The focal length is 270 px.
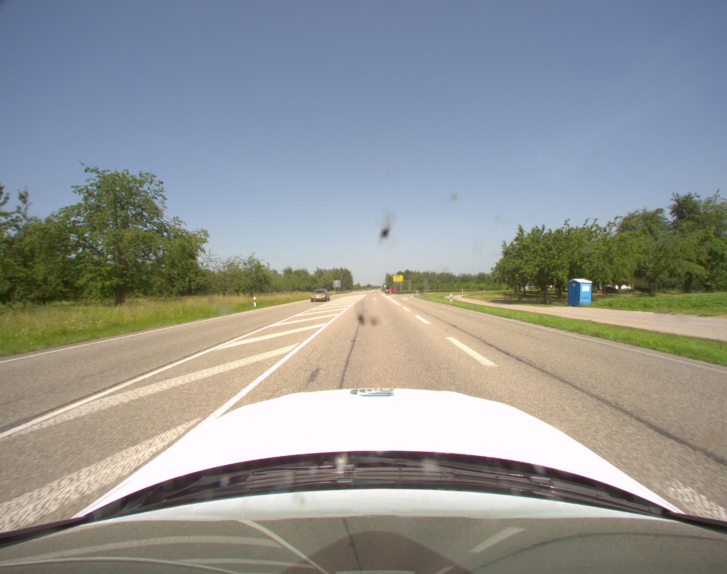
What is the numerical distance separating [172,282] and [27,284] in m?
15.3

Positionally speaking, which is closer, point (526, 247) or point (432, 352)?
point (432, 352)

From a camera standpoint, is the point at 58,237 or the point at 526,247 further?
the point at 526,247

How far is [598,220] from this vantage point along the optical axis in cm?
2806

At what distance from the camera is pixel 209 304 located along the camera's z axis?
19.7 metres

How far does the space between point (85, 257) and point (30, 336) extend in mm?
13730

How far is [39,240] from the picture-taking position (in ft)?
54.3

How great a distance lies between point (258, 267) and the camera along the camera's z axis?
141 feet

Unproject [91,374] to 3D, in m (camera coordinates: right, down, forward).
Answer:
(-5.04, 1.61, 4.94)

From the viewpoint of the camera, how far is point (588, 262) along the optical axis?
79.9ft

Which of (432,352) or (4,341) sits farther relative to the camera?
(4,341)

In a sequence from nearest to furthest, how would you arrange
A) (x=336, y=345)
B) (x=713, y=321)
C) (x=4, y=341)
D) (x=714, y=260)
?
(x=336, y=345) → (x=4, y=341) → (x=713, y=321) → (x=714, y=260)

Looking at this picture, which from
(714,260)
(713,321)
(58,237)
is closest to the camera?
(713,321)

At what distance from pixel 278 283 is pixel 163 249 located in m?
29.2

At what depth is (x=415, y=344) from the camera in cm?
710

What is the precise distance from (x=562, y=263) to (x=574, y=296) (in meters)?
3.13

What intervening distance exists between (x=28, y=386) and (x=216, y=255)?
1384 inches

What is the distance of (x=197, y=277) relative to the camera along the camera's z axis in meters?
34.0

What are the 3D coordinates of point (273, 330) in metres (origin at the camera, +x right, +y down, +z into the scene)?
(-3.41, 1.61, 9.79)

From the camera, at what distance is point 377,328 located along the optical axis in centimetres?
1014

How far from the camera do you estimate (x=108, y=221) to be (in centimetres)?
1867

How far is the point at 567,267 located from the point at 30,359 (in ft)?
102

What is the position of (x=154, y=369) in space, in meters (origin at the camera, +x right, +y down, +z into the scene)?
(-4.12, 1.61, 5.23)
